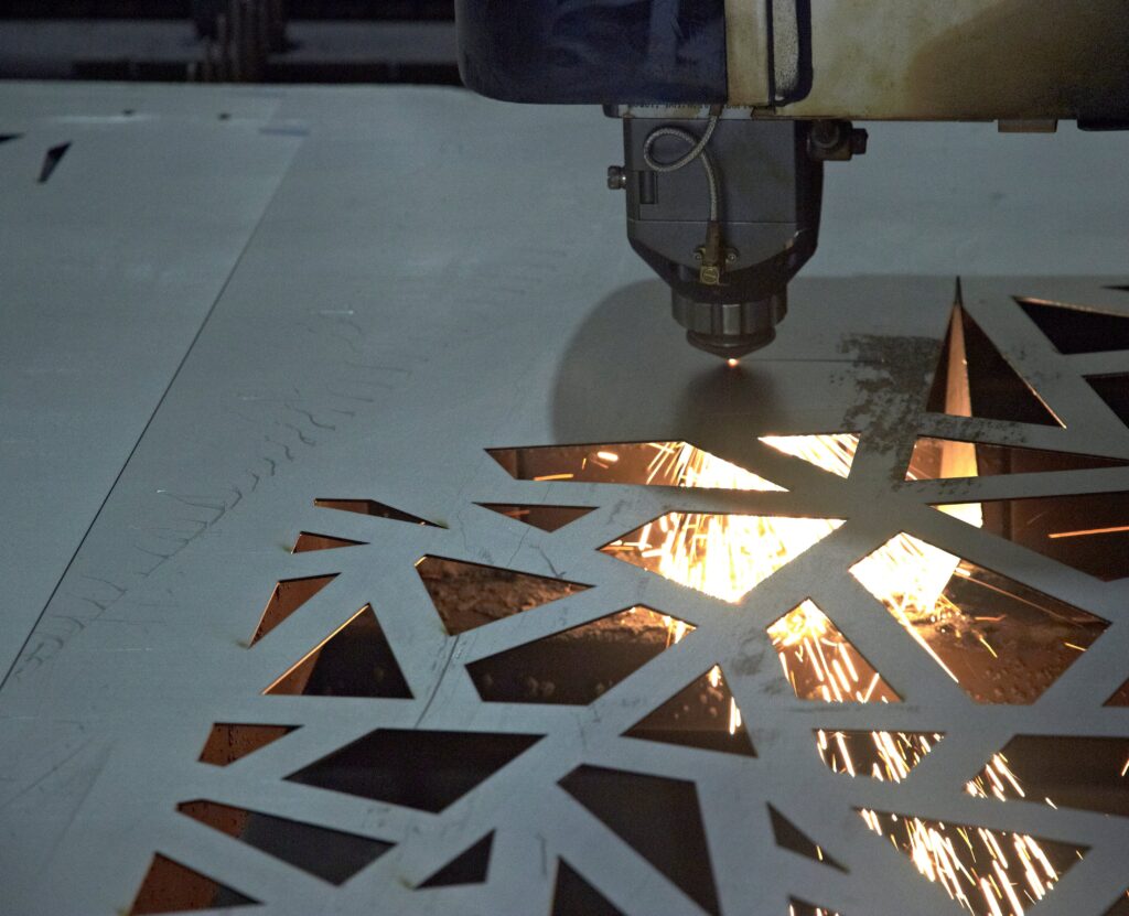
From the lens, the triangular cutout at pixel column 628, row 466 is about 1.3 m away.
